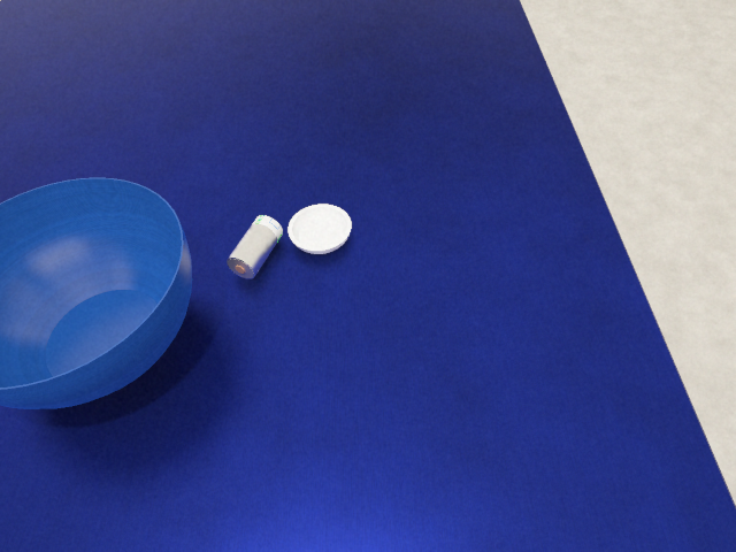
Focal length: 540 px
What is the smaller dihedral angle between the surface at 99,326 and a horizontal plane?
0°
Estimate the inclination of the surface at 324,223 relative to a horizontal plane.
2°
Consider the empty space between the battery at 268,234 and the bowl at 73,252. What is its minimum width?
1.5 in
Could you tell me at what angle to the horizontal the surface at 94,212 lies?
75°
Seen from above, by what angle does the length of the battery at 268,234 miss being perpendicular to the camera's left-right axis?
26°
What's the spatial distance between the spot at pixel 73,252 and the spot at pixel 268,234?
6.1 in
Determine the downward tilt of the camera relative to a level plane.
52°
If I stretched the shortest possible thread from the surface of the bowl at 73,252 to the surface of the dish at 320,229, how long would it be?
3.6 in
